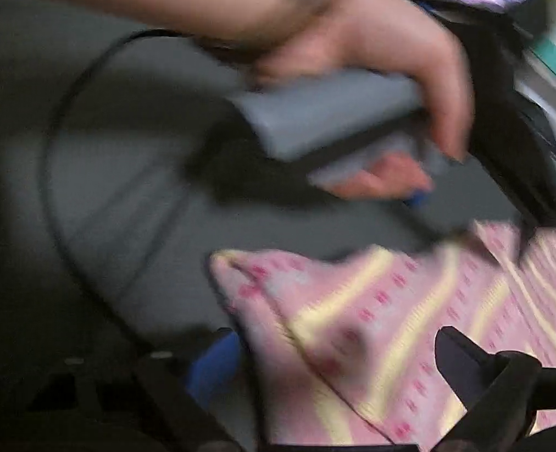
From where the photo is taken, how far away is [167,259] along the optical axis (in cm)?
19.4

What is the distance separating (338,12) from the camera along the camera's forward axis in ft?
0.48

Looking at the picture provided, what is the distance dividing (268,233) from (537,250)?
316mm

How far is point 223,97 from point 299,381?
21.0cm

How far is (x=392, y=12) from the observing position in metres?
0.15

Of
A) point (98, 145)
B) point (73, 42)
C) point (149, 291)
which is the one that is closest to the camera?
point (149, 291)

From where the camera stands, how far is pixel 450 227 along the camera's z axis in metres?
0.32

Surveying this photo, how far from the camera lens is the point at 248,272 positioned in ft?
0.65

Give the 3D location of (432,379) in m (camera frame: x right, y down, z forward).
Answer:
(0.083, 0.084, 0.201)

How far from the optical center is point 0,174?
0.17m

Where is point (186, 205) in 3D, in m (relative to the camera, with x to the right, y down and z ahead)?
(-0.050, -0.011, 0.218)

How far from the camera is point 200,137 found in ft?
0.84

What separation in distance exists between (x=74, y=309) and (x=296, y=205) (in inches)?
5.71

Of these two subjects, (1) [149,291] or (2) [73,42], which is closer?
(1) [149,291]

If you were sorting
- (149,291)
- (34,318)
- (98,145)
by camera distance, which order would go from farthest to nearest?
(98,145), (149,291), (34,318)

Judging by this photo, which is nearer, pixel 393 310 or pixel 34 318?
pixel 34 318

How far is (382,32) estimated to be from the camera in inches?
6.14

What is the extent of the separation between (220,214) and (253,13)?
0.388ft

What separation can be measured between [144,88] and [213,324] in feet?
0.56

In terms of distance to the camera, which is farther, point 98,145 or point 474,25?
point 98,145

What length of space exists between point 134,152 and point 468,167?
36.2cm

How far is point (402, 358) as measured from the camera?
0.20 metres

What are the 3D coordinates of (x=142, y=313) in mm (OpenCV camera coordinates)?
(-61, 38, 172)
